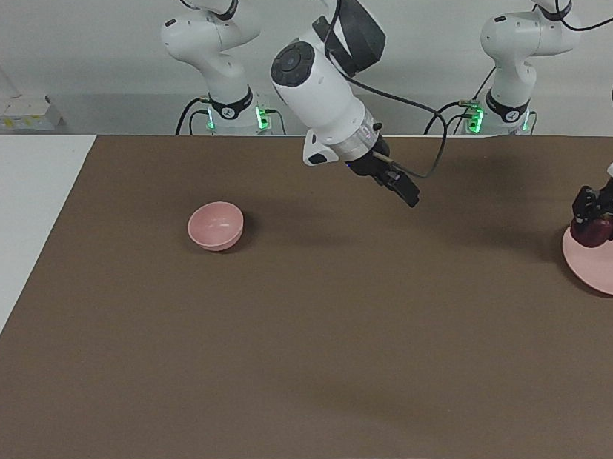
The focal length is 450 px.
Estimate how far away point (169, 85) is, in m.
1.861
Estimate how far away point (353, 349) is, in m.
0.893
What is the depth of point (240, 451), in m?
0.785
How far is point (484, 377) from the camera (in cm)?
86.2
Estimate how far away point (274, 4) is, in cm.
160.0
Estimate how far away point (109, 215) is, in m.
1.074
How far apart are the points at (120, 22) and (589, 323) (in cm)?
176.2
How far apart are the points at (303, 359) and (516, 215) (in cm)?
59.6
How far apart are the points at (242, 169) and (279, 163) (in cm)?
9.5
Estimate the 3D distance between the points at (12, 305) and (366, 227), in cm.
75.8
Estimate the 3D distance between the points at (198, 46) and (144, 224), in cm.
44.9
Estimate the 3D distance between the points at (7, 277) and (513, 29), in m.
1.274
